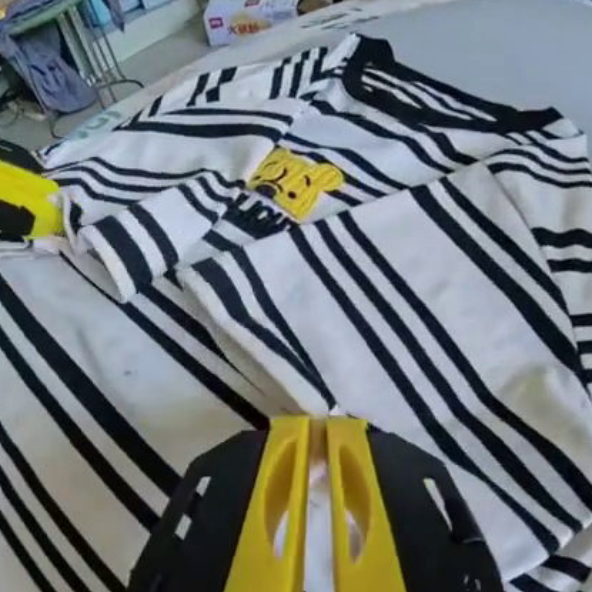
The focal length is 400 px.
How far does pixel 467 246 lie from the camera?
0.841 ft

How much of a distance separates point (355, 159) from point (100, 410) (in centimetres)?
25.9

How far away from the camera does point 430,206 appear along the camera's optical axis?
27.9 cm

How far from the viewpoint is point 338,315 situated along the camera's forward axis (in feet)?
0.756

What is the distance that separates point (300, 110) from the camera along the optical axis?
37.3 centimetres

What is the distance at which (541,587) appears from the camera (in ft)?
0.435

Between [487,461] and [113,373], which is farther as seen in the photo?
[113,373]

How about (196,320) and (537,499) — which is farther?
(196,320)

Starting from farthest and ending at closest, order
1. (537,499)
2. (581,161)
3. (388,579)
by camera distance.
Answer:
(581,161)
(537,499)
(388,579)

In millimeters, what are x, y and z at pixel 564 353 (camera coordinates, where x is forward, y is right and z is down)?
(206, 159, 24)

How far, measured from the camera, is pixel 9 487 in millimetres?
206

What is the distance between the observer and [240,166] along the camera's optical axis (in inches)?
12.77

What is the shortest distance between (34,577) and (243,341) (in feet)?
0.631

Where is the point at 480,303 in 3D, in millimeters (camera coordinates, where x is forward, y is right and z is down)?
(230, 110, 0)

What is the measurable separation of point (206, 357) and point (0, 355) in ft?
0.584

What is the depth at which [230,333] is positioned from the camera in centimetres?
22.8

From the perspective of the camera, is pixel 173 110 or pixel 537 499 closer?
pixel 537 499

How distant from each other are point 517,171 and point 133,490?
35.5cm

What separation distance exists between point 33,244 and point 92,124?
187 millimetres

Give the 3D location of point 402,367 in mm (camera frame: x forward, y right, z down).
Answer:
(210, 58, 37)

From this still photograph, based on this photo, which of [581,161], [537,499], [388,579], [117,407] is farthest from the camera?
[581,161]

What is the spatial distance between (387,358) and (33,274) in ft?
0.962

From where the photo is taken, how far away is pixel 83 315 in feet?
0.891
